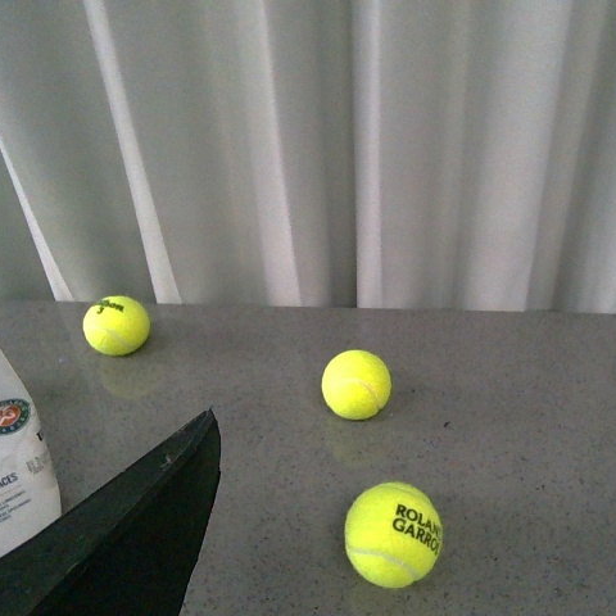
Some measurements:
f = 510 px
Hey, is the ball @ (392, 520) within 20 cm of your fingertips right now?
Nope
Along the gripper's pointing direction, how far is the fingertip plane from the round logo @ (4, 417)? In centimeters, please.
17.0
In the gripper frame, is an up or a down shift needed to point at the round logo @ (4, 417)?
down
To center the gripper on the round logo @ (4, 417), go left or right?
left
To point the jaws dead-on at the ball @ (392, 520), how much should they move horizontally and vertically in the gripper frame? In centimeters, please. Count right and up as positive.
-0.3, -21.6
